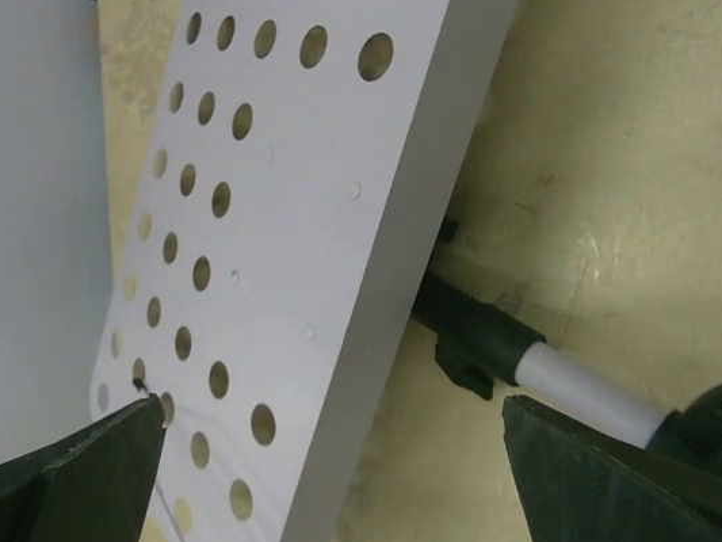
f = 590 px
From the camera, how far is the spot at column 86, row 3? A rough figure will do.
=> 0.47m.
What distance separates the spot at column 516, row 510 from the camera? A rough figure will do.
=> 0.27m.
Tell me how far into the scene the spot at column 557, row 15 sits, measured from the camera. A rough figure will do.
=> 0.25m.
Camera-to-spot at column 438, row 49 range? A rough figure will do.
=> 0.18m.
